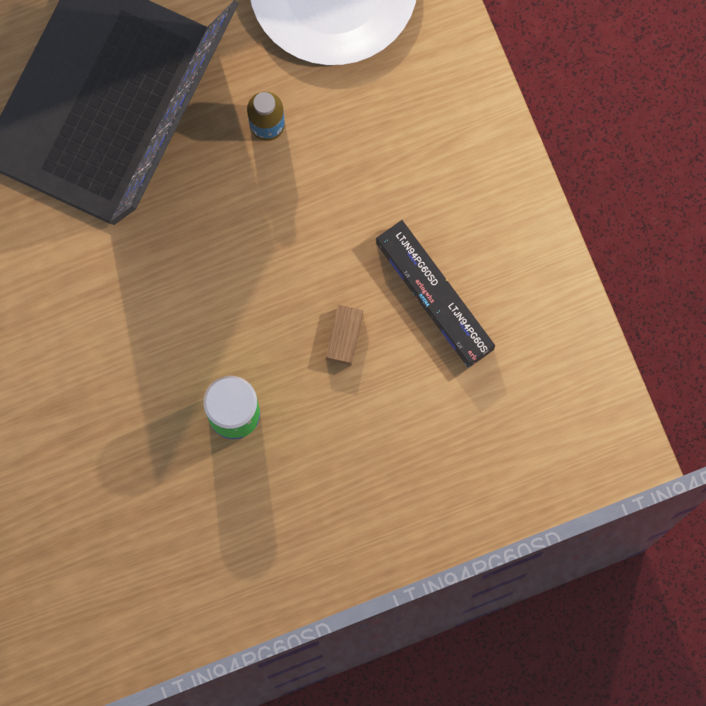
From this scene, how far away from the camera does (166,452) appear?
3487 mm

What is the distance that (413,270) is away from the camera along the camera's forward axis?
349.3 centimetres

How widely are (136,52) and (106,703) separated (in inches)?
36.94

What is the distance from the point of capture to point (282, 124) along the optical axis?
3531 mm

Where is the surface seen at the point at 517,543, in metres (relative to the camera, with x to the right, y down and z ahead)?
(0.209, 0.242, 3.122)

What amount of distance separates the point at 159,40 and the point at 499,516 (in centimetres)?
84.9

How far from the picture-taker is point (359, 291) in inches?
138.86

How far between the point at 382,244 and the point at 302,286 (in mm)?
132

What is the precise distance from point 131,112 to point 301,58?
0.846 ft

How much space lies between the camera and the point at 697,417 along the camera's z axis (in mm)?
4213

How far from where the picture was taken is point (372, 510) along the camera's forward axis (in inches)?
136.66

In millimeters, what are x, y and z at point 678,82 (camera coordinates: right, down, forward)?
(571, -474, 4319)

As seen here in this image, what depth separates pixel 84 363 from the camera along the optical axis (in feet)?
11.515

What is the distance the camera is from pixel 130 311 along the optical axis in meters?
3.523
